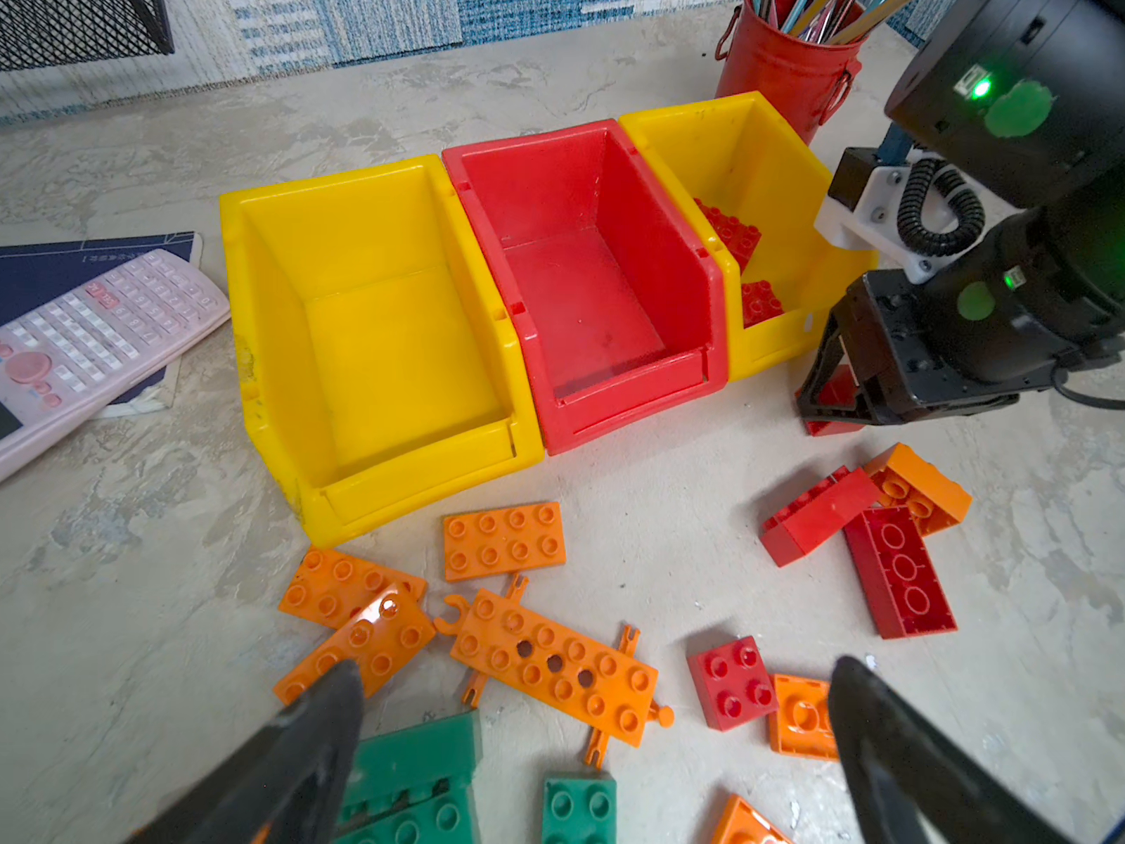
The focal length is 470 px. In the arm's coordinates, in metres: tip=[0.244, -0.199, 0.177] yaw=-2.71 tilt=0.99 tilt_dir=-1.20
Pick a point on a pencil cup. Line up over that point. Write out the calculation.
Pencil cup: pixel (801, 74)
Spot straight below the gripper: (561, 692)
Gap right in the image ≈ 0.161 m
Gap up in the image ≈ 0.361 m
Image right, in the arm's axes = (cos(yaw), sin(yaw)) = (cos(-2.71), sin(-2.71)) = (-0.908, -0.418)
Image up, in the arm's axes = (-sin(yaw), cos(yaw)) = (0.418, -0.908)
Move = gap right * image right + gap up * image up = 0.161 * (-0.908, -0.418) + 0.361 * (0.418, -0.908) = (0.005, -0.395) m
Goal = tip + move = (0.244, -0.199) + (0.005, -0.395) = (0.249, -0.594) m
Length of the move = sqrt(0.005^2 + (-0.395)^2) = 0.395 m
Lined up before the move (within 0.02 m)? 0.395 >= 0.02, so no
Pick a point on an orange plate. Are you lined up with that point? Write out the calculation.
Orange plate: pixel (510, 540)
Spot straight below the gripper: (561, 692)
Gap right in the image ≈ -0.029 m
Gap up in the image ≈ 0.067 m
Image right, in the arm's axes = (cos(yaw), sin(yaw)) = (cos(-2.71), sin(-2.71)) = (-0.908, -0.418)
Image up, in the arm's axes = (-sin(yaw), cos(yaw)) = (0.418, -0.908)
Move = gap right * image right + gap up * image up = -0.029 * (-0.908, -0.418) + 0.067 * (0.418, -0.908) = (0.054, -0.049) m
Goal = tip + move = (0.244, -0.199) + (0.054, -0.049) = (0.298, -0.248) m
Length of the move = sqrt(0.054^2 + (-0.049)^2) = 0.073 m
Lined up (within 0.02 m)? 0.073 >= 0.02, so no
